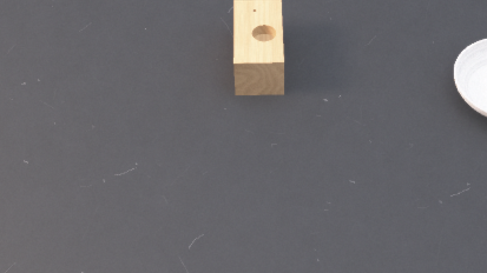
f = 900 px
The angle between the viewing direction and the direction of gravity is 41°.
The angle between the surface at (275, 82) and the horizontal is 90°.
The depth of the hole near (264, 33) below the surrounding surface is 1.3 cm.
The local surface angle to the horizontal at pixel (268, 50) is 0°.
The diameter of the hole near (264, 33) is 2.6 cm.
